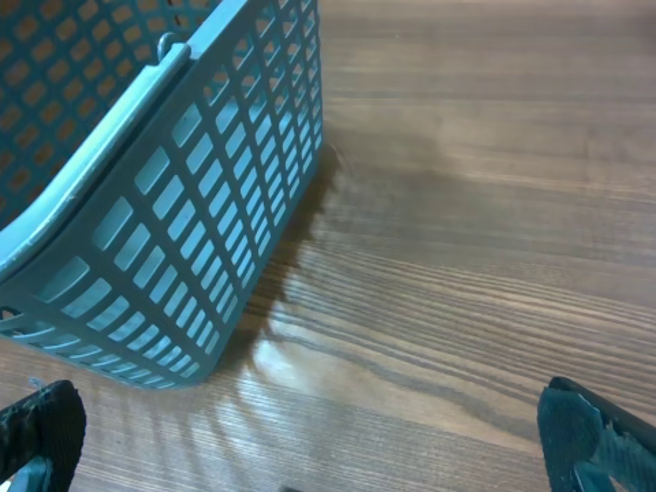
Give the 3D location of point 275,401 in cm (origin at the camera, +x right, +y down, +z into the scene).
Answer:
(-4.8, 14.0, 39.7)

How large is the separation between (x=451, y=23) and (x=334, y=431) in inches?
24.05

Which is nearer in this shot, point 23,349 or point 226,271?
point 226,271

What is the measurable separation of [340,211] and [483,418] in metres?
0.26

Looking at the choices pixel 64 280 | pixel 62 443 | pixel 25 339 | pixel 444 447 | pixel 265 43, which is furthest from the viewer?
pixel 444 447

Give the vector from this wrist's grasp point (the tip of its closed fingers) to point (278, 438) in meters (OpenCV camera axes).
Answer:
(-0.039, 0.132, 0.285)

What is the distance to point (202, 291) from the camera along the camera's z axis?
1.079 feet

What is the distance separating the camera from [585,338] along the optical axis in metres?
0.39

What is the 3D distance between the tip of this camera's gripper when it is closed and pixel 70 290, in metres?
0.16

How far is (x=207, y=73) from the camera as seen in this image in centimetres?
23.6

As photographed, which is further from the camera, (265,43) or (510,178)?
(510,178)

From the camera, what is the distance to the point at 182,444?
388mm

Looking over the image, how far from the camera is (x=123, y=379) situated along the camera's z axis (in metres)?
0.33

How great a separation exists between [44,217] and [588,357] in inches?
16.02

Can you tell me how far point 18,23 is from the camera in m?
0.40

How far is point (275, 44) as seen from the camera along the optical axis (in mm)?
324

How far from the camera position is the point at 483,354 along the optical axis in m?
0.39

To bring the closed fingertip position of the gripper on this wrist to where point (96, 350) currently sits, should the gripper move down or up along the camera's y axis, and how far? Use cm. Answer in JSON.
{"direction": "down", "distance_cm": 3.0}

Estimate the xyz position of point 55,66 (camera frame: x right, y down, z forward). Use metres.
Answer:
(-0.278, -0.184, 0.441)

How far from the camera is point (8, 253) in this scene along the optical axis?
16.0 centimetres

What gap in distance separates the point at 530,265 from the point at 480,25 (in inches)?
16.58

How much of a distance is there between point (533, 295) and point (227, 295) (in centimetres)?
28.1

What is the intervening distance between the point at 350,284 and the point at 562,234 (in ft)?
0.72

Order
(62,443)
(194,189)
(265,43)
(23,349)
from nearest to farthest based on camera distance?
(62,443), (194,189), (265,43), (23,349)

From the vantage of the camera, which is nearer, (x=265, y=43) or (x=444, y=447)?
(x=265, y=43)

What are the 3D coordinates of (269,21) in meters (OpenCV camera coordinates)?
(-0.041, -0.158, 0.309)

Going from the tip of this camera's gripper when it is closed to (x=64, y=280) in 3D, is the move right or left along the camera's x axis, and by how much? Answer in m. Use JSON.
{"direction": "left", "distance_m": 0.122}
